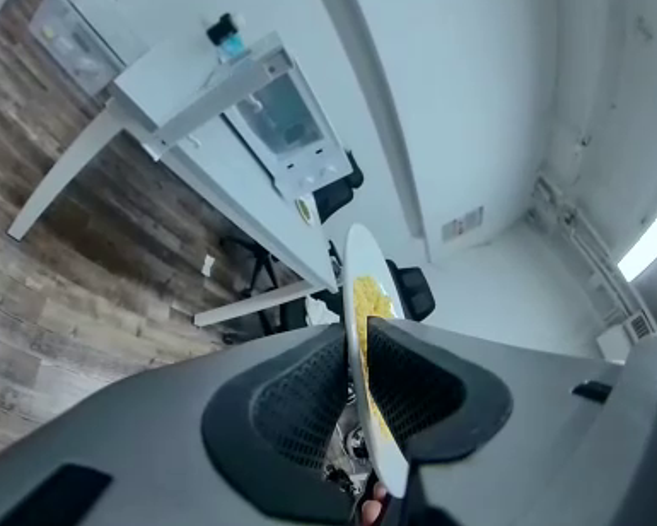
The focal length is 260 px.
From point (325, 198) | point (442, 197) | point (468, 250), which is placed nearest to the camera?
point (325, 198)

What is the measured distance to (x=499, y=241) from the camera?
12.319ft

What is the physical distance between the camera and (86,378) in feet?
2.213

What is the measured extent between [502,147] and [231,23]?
8.814 feet

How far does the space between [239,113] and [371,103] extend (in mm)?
1397

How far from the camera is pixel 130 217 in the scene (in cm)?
104.3

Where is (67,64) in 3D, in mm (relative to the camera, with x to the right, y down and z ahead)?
(-1388, -992, 660)

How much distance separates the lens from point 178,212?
4.590ft

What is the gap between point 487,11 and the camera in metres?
1.130

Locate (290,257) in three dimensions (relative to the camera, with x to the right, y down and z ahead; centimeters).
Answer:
(-12.0, -1.7, 83.9)

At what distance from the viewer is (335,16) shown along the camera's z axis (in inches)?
42.79

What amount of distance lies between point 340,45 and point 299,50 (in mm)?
270

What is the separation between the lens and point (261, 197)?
71.8 cm

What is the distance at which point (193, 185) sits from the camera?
510mm

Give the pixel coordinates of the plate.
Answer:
[359,258]

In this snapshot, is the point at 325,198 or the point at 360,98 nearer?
the point at 360,98

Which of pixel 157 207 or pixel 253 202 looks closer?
pixel 253 202

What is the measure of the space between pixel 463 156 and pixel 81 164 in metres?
2.744
